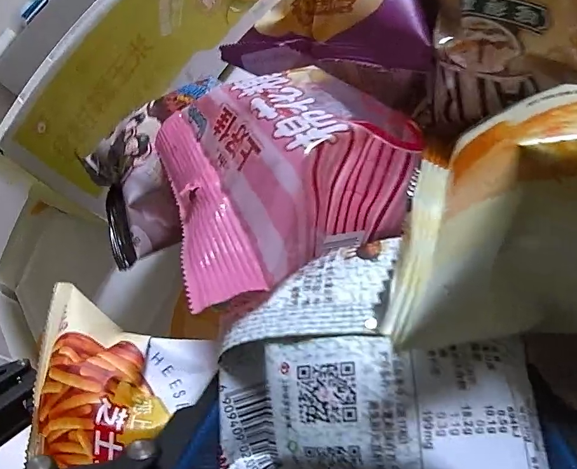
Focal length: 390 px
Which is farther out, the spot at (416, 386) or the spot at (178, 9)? the spot at (178, 9)
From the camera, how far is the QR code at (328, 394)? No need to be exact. 8 centimeters
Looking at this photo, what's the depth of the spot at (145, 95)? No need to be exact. 26 centimeters
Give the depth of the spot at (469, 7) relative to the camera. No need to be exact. 11 centimeters
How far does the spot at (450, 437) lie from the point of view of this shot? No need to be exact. 7 centimeters
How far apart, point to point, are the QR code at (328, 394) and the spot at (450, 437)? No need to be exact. 3 centimeters
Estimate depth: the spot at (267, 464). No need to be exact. 8 centimeters
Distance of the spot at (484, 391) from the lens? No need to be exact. 7 centimeters
